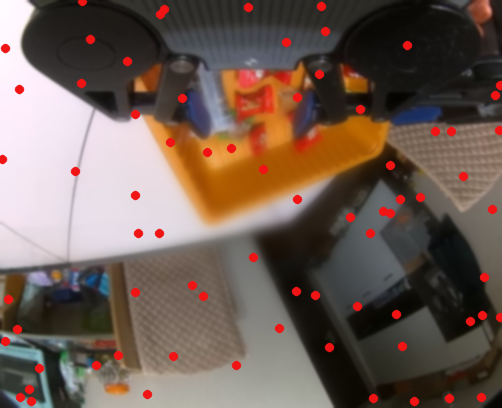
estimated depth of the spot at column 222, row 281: 94.2 cm
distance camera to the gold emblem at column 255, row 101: 24.1 cm
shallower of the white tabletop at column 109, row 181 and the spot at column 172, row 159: the spot at column 172, row 159
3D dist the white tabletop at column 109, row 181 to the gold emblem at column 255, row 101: 20.5 cm
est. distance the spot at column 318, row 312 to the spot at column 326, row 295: 24.5 cm
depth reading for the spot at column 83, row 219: 28.2 cm
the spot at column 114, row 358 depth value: 63.5 cm
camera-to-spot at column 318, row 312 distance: 264.8 cm
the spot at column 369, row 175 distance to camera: 197.0 cm
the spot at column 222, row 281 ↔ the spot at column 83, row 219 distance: 75.3 cm
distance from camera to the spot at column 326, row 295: 270.8 cm
